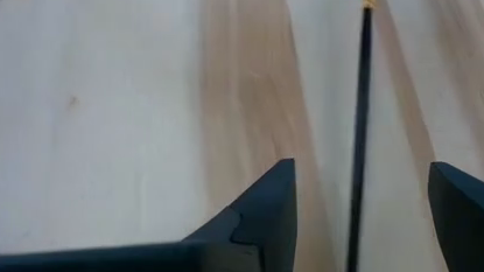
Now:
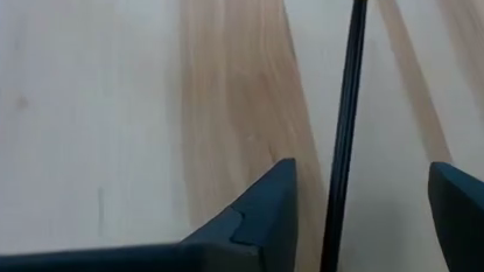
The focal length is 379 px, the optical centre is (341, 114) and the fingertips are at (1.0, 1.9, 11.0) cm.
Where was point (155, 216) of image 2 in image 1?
[181, 208]
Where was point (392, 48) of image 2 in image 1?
[382, 50]
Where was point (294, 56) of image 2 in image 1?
[296, 60]
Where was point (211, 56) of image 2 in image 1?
[226, 60]
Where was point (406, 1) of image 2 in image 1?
[398, 8]
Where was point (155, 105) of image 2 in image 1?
[181, 108]
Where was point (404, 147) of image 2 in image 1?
[389, 142]
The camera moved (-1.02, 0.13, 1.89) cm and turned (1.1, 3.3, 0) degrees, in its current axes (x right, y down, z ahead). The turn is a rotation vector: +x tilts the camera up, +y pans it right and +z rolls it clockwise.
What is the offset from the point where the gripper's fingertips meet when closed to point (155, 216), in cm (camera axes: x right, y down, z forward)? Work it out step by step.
Match in image 1: (181, 208)
Lens distortion: small
With the camera's turn undone = (181, 208) rotated by (-1.1, -3.3, 0) degrees = (154, 218)
Disparity in y = 218 - 216 = 2 px, too small to triangulate
Depth ≈ 10.4 cm
Right of the camera = (x - centre x) × depth / focal length = (155 - 341) × 10.4 / 379 = -5.1 cm
Down from the camera = (y - centre y) × depth / focal length = (216 - 114) × 10.4 / 379 = 2.8 cm
From the fingertips = (right, down, depth) - fingertips = (-5.1, 2.8, 10.4) - (1.0, 1.9, 11.0) = (-6.1, 0.9, -0.6) cm
Between the fingers? no
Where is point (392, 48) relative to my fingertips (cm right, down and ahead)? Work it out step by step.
Match in image 1: (382, 50)
Lens distortion: small
With the camera's turn undone = (382, 50) rotated by (-1.1, -3.3, 0) degrees = (360, 58)
Disparity in x = 360 - 392 = -32 px
Pixels from centre = 360 - 341 = 19 px
Depth = (focal length × move right - pixels from centre × move ahead) / disparity = (379 × (-1.02) - 19 × 1.89) / (-32) = (-386.58 - 35.91) / (-32) = -422.49 / (-32) = 13.2 cm
Right of the camera = (x - centre x) × depth / focal length = (392 - 341) × 13.2 / 379 = 1.8 cm
Down from the camera = (y - centre y) × depth / focal length = (48 - 114) × 13.2 / 379 = -2.3 cm
From the fingertips = (right, down, depth) - fingertips = (1.8, -2.3, 13.2) - (1.0, 1.9, 11.0) = (0.8, -4.2, 2.2) cm
Between the fingers? no
